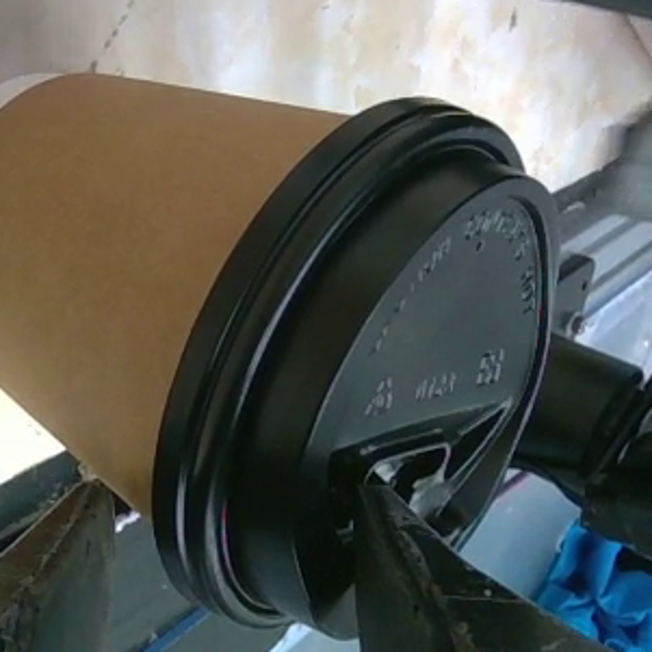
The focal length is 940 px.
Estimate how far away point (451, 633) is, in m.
0.088
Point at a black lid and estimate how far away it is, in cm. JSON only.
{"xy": [358, 375], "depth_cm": 12.4}
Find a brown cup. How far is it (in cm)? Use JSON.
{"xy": [96, 183], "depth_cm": 14.7}
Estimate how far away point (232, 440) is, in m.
0.123
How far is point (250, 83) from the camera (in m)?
0.238
